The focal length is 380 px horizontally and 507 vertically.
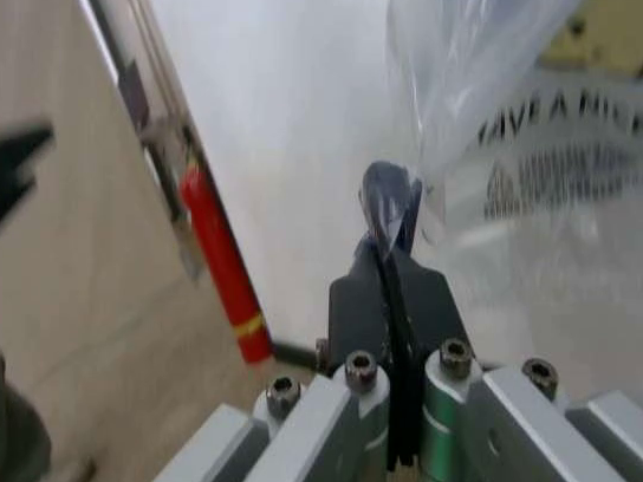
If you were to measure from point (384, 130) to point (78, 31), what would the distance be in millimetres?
1926

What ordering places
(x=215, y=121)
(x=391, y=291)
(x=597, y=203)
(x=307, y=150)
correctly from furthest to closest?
(x=215, y=121)
(x=307, y=150)
(x=597, y=203)
(x=391, y=291)

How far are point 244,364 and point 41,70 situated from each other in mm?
1487

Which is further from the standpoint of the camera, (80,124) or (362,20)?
(80,124)

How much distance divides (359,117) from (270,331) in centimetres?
56.7

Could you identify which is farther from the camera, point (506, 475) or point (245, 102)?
point (245, 102)

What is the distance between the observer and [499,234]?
46.4 cm

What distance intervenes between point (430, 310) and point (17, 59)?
219.1cm

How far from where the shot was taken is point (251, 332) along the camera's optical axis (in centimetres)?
103.7

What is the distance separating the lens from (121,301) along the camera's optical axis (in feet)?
6.356

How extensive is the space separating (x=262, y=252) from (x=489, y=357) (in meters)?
0.522

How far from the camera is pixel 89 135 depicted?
188.9cm

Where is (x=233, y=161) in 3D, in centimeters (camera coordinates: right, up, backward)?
(-19.0, 12.9, -84.5)

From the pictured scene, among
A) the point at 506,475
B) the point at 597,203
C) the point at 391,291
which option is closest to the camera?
the point at 506,475

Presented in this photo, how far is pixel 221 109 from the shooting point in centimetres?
80.9

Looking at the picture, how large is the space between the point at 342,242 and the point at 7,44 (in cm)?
182.9

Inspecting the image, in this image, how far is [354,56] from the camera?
1.764ft

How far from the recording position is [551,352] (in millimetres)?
478

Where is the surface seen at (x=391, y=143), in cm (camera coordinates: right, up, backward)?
(9.9, 10.3, -54.0)

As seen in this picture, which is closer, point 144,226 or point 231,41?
point 231,41

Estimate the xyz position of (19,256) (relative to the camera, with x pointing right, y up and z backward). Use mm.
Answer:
(-1286, -52, -1674)

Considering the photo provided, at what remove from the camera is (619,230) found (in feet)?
1.248

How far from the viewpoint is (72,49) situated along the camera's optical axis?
73.27 inches
